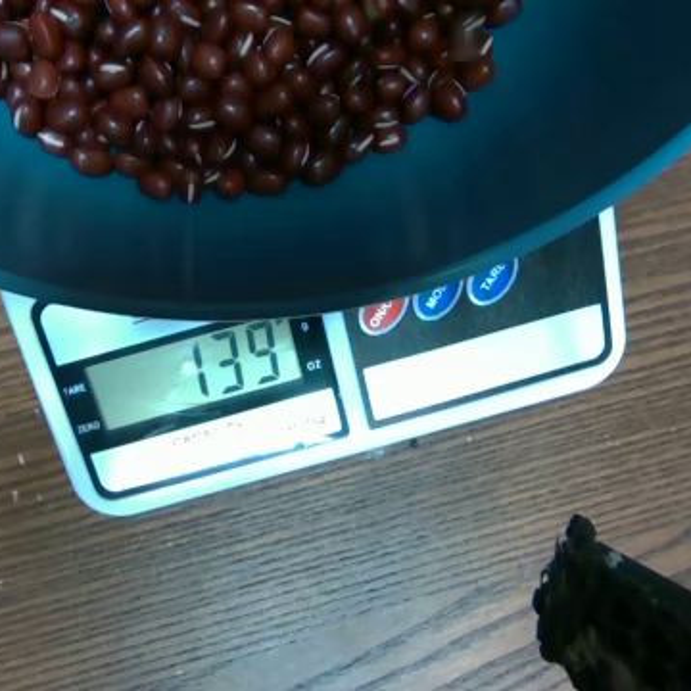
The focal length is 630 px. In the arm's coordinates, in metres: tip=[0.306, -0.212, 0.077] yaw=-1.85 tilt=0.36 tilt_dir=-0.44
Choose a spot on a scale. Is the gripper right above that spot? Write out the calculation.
Scale: at (196, 405)
Where the gripper would land: (246, 449)
Offset right in the image ≈ -0.013 m
Offset up in the image ≈ 0.012 m
Image right, in the arm's axes = (cos(yaw), sin(yaw)) = (cos(-1.85), sin(-1.85)) = (-0.276, -0.961)
Image up, in the arm's axes = (-sin(yaw), cos(yaw)) = (0.961, -0.276)
Move = offset right × image right + offset up × image up = -0.013 × (-0.276, -0.961) + 0.012 × (0.961, -0.276) = (0.015, 0.009) m
New position = tip + move = (0.306, -0.212) + (0.015, 0.009) = (0.321, -0.203) m
Distance to move = √(0.015² + 0.009²) = 0.017 m
Lined up (within 0.02 m)? 0.017 < 0.02, so yes
